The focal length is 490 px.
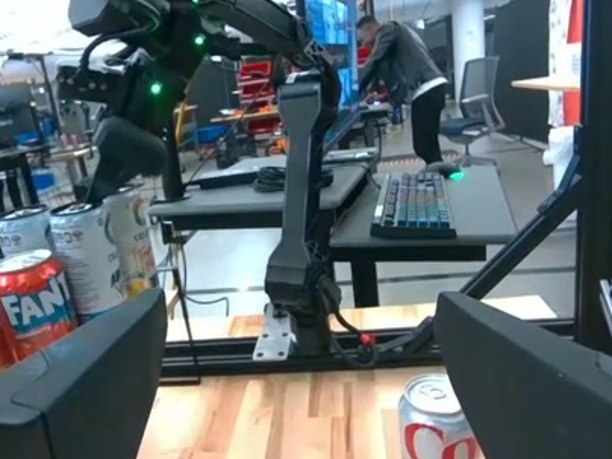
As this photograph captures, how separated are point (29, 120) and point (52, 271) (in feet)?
12.591

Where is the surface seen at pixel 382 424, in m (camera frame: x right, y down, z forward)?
(0.086, 0.224, 0.574)

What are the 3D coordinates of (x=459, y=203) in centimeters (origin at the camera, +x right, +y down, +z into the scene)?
(33.5, -5.7, 112.1)

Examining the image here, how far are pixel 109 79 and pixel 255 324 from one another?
1.643ft

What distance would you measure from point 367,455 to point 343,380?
138 millimetres

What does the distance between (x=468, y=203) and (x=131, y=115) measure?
2.800 feet

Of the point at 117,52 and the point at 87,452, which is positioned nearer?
the point at 87,452

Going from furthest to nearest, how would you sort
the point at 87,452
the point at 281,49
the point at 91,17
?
the point at 281,49, the point at 91,17, the point at 87,452

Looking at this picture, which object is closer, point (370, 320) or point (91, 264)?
point (91, 264)

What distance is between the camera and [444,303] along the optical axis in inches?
4.22

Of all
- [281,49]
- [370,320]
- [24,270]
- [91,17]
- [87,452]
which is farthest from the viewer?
[370,320]

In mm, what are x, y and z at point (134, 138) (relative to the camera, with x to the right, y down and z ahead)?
(-145, -77, 401)

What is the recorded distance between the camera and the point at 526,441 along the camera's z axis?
0.080 m

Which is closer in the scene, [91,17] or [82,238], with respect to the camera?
[91,17]

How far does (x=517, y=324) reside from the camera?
90 mm

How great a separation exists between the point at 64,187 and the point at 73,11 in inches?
184.67

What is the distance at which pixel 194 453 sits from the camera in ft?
1.812

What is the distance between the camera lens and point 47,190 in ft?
14.593

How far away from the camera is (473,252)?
0.947 meters

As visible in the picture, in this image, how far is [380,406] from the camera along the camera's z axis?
1.981ft

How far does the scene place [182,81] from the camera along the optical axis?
17.98 inches

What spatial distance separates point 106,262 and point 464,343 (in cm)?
45.4

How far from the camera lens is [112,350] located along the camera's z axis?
73 mm
